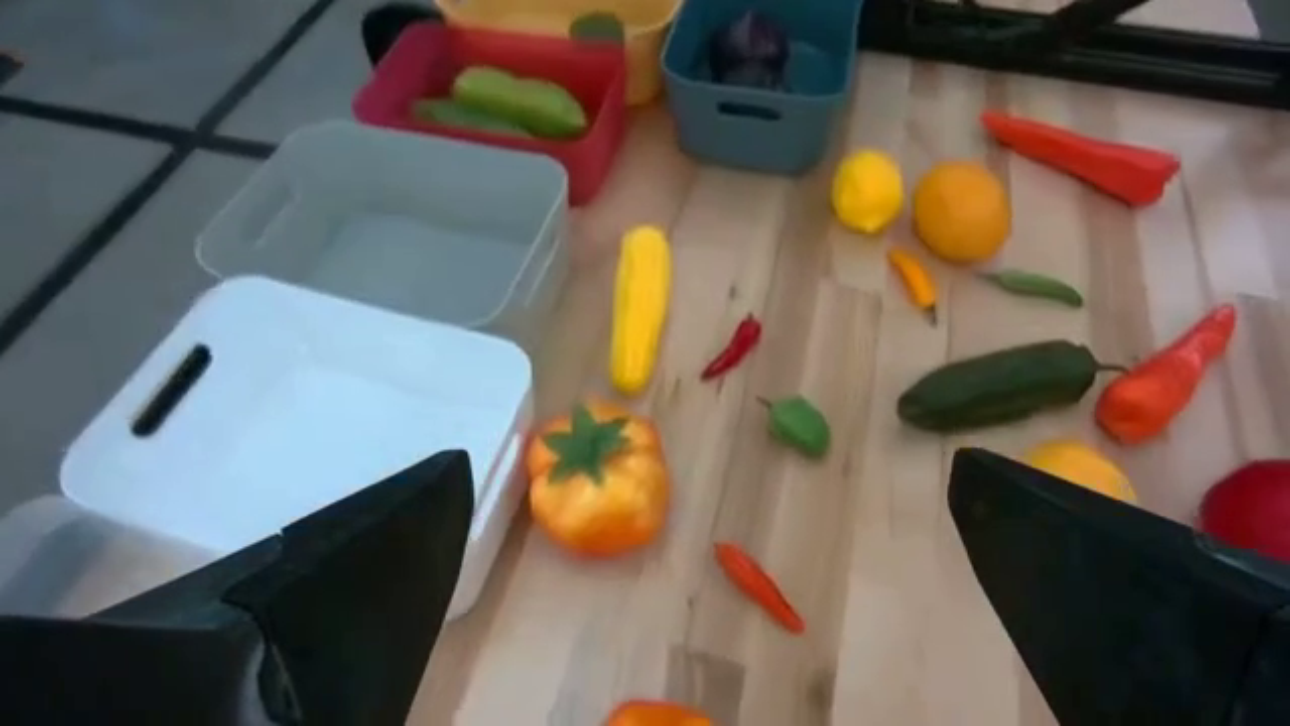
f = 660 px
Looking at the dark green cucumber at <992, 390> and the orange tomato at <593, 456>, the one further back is the dark green cucumber.
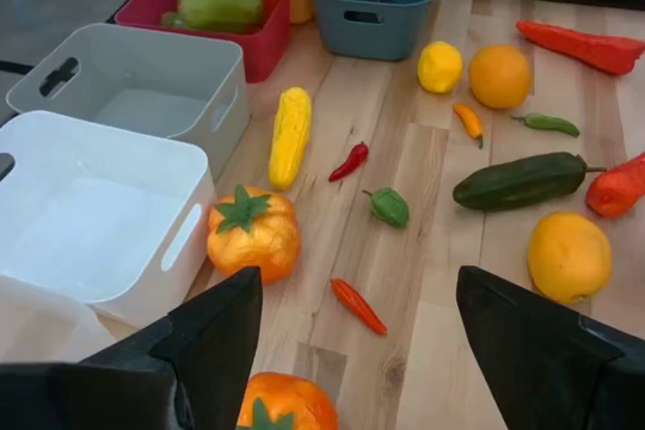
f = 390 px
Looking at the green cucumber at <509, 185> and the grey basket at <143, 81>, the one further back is the grey basket.
